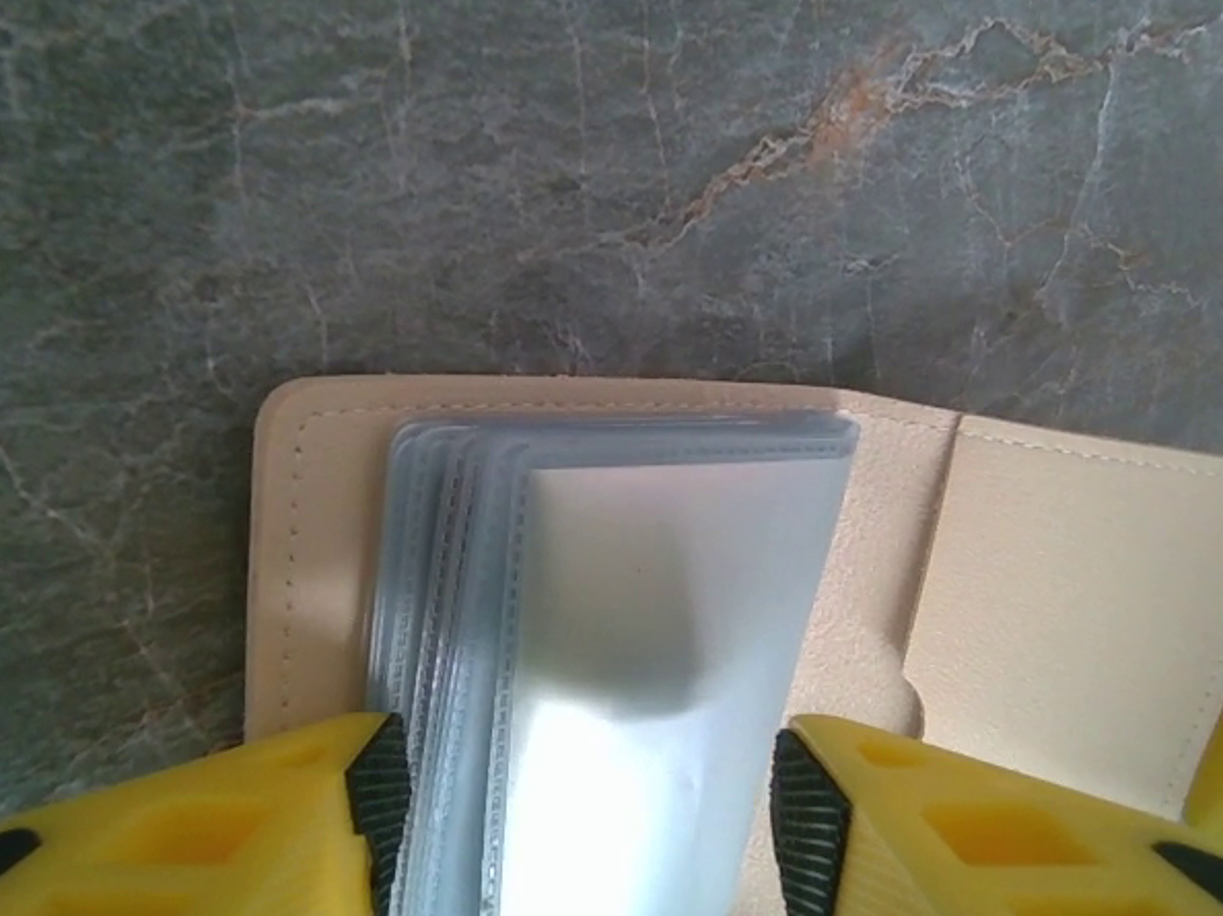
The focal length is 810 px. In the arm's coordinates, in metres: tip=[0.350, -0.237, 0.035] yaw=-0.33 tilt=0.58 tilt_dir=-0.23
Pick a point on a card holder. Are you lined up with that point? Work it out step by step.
Card holder: pixel (1084, 595)
Spot straight below the gripper: (556, 713)
Offset right in the picture ≈ 0.087 m
Offset up in the picture ≈ -0.005 m, ignoring height (the point only appears above the landing spot because of the viewpoint)
Picture right, in the arm's axes = (cos(yaw), sin(yaw)) = (cos(-0.33), sin(-0.33)) = (0.946, -0.324)
Picture up, in the arm's axes = (-sin(yaw), cos(yaw)) = (0.324, 0.946)
Move = offset right * picture right + offset up * picture up = 0.087 * (0.946, -0.324) + (-0.005) * (0.324, 0.946) = (0.081, -0.033) m
New position = tip + move = (0.350, -0.237) + (0.081, -0.033) = (0.431, -0.270) m
Distance to move = sqrt(0.081^2 + (-0.033)^2) = 0.087 m
Lined up (within 0.02 m)? 0.087 >= 0.02, so no
